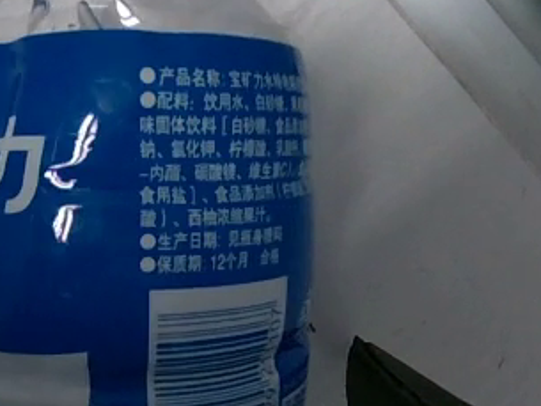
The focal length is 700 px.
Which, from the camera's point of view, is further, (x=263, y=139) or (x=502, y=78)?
(x=502, y=78)

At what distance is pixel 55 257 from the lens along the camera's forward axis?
0.267 ft

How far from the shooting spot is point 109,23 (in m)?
0.086

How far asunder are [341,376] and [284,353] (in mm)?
61

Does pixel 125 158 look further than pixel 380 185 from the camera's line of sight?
No

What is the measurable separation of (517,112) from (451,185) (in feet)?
0.069

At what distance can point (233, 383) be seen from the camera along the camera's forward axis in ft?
0.295

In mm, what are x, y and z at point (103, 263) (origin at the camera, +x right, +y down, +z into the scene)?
(-20, 7, 82)

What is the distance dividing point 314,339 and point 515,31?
77 mm

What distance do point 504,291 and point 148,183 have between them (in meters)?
0.095

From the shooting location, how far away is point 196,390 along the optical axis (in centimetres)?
8.7

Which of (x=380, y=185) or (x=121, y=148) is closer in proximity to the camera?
(x=121, y=148)

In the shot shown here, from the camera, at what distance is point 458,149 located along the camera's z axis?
14.8cm

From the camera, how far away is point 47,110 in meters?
0.082

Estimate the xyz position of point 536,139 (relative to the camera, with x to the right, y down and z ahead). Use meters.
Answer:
(0.055, -0.013, 0.154)

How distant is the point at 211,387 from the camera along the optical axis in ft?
0.289

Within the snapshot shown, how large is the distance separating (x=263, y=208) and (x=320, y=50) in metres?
0.062

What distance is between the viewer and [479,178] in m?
0.148

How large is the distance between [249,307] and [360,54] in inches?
2.85

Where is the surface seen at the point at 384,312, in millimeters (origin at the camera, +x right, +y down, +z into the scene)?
(24, 24, 152)

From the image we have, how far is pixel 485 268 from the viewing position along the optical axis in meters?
0.151
